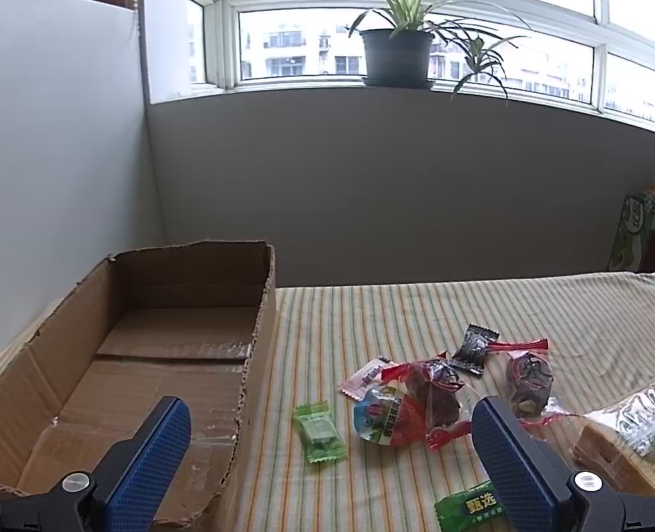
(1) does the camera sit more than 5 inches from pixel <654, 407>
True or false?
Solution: True
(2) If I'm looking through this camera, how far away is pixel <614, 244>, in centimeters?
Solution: 82.7 centimeters
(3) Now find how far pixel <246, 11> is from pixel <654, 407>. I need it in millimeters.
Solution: 1537 millimeters
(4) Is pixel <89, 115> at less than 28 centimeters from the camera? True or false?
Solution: False
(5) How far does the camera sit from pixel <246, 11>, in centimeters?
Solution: 120.7 centimeters
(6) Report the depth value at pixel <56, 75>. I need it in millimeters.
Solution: 372 millimeters
